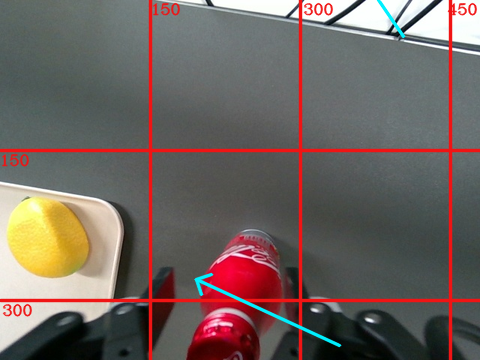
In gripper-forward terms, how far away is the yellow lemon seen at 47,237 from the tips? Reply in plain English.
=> Only counting the approach direction, the yellow lemon seen at 47,237 is forward of the fingertip plane by 10.0 centimetres.
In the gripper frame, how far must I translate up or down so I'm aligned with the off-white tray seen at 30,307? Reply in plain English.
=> In the wrist view, the vertical jog that puts the tool tip in line with the off-white tray seen at 30,307 is 10.0 centimetres down.
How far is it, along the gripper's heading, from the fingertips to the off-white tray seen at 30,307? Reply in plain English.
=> Looking down the gripper's axis, the fingertips are behind the off-white tray seen at 30,307 by 13.6 centimetres.
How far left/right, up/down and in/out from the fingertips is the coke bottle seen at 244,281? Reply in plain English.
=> The displacement from the fingertips to the coke bottle seen at 244,281 in the end-effector frame is 1.0 centimetres to the right, 0.1 centimetres down and 0.1 centimetres back.
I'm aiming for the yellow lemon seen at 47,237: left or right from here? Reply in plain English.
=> Compared with the jaws, the yellow lemon seen at 47,237 is off to the left.
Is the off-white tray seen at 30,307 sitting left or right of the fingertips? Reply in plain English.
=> To grasp the off-white tray seen at 30,307, the jaws have to slide left.
